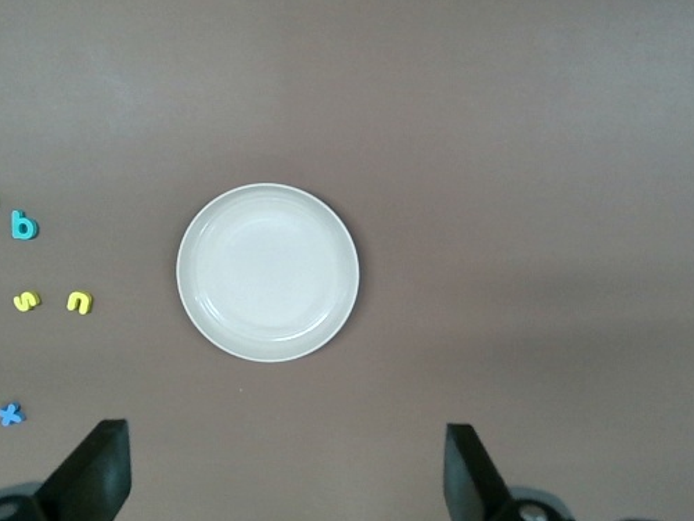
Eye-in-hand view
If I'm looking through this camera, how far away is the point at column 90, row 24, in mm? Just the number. 550
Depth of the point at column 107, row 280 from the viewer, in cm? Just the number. 60.6
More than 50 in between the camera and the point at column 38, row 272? No.
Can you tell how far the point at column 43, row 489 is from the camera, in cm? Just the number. 11.5
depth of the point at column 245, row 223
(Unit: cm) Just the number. 58.9
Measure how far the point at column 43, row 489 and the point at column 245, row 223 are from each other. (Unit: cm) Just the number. 48.5
